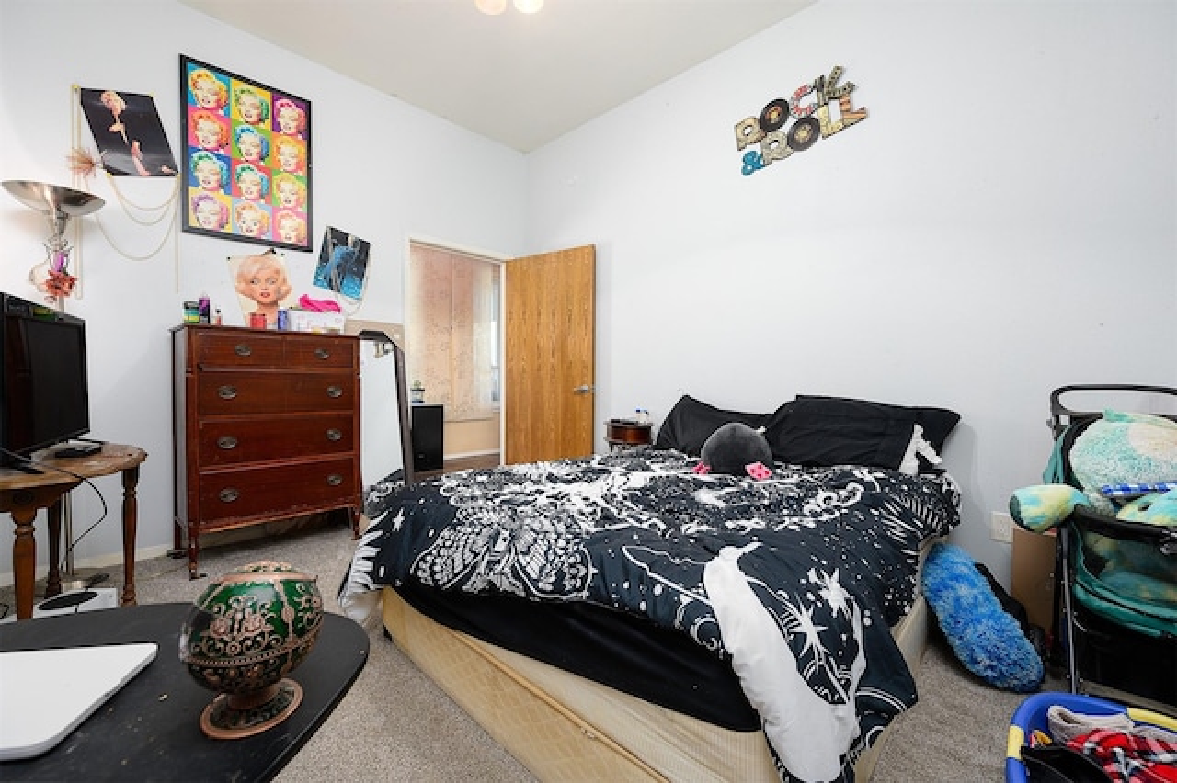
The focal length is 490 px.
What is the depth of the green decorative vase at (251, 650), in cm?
63.8
